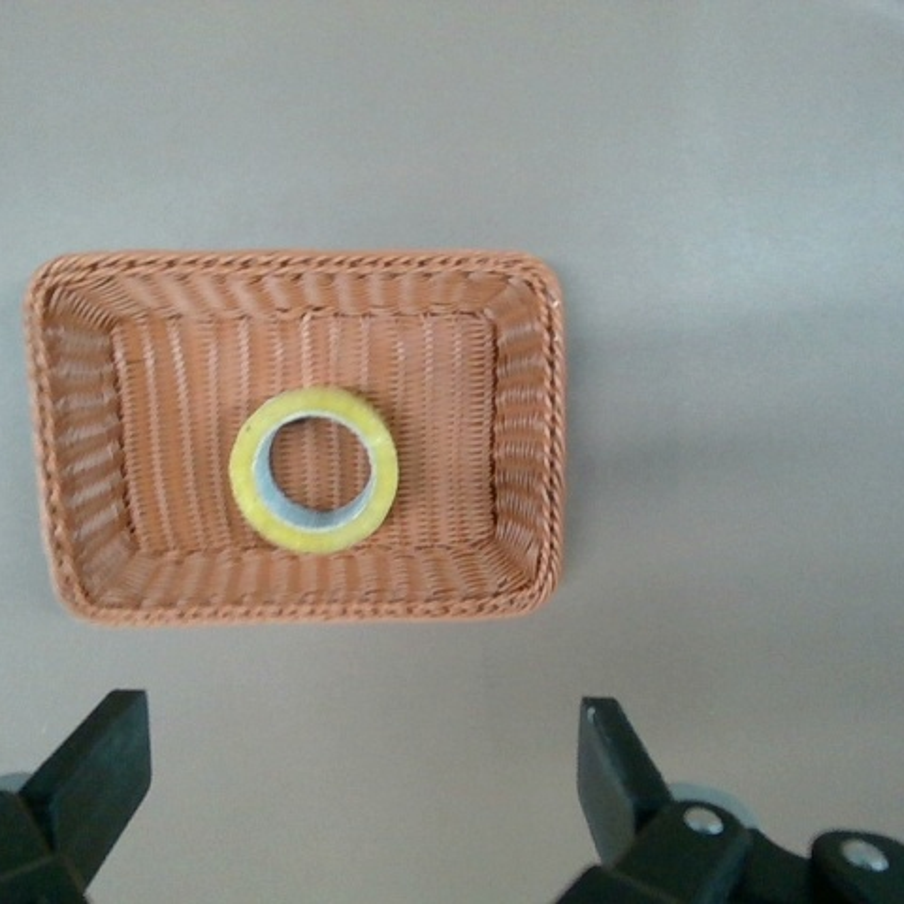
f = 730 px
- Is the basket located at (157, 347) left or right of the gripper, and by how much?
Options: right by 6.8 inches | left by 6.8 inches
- left by 6.8 inches
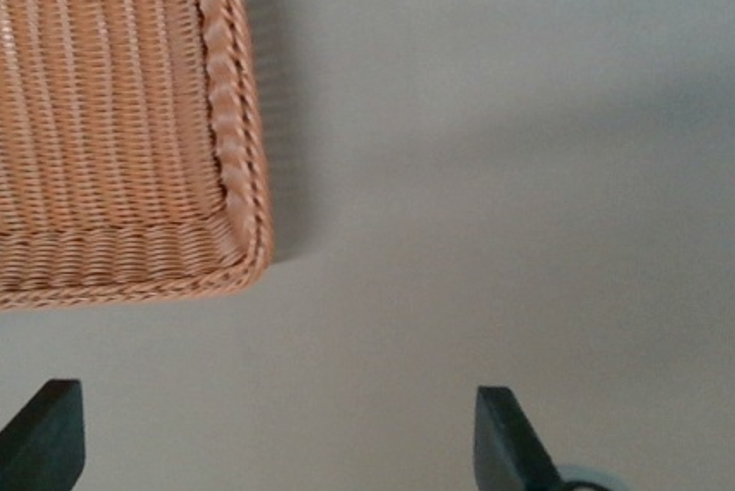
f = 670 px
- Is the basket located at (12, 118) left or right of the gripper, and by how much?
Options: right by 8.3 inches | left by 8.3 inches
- left by 8.3 inches
